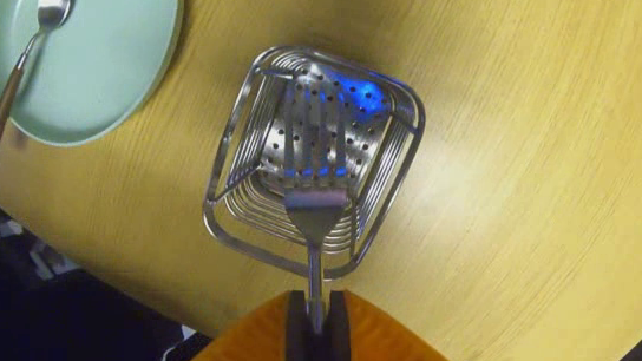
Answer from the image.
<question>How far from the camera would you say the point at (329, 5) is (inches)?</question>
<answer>approx. 8.7 inches</answer>
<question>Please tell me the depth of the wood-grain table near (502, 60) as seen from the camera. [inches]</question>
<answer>approx. 8.5 inches</answer>
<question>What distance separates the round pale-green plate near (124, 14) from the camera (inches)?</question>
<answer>approx. 9.1 inches</answer>
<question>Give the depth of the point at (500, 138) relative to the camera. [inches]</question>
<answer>approx. 9.0 inches</answer>
